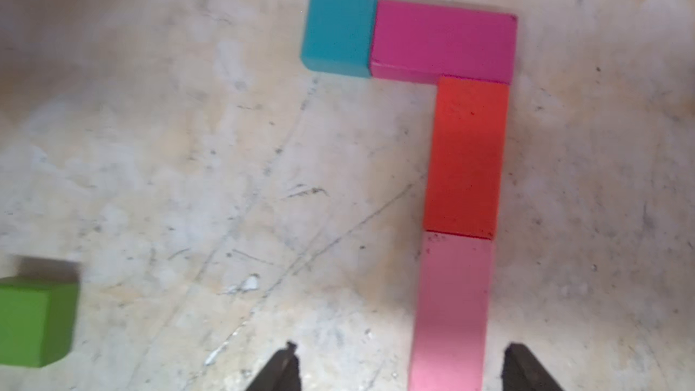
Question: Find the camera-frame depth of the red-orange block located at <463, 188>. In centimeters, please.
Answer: 14.8 centimeters

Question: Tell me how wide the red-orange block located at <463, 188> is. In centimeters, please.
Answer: 2.9 centimeters

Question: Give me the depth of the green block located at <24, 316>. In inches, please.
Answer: 5.8 inches

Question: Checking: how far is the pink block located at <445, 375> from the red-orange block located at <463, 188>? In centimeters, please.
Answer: 6.9 centimeters

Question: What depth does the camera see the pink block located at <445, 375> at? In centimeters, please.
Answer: 14.2 centimeters

